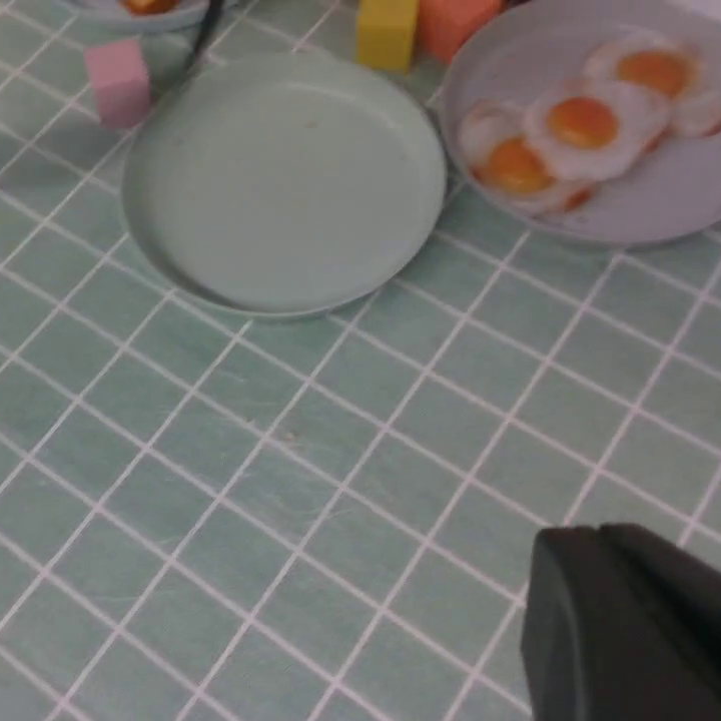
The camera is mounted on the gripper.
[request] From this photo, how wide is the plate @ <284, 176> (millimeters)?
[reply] 185 mm wide.
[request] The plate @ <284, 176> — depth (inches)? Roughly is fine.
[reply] 21 in from the camera.
